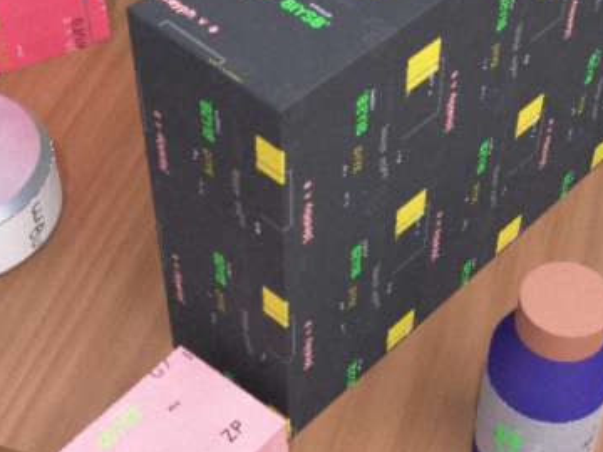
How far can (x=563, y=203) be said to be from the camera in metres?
0.550

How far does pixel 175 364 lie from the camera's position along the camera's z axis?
1.464 feet

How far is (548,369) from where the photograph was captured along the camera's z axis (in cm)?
39.8

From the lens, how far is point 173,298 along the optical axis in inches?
18.62

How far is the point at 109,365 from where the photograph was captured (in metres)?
0.496

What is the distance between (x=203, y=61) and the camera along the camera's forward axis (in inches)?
14.22

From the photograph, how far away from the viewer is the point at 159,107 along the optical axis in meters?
0.396

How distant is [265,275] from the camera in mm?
409

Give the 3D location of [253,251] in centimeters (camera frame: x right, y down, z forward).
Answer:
(-1.5, 0.8, 40.5)

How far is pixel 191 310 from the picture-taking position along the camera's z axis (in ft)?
1.532
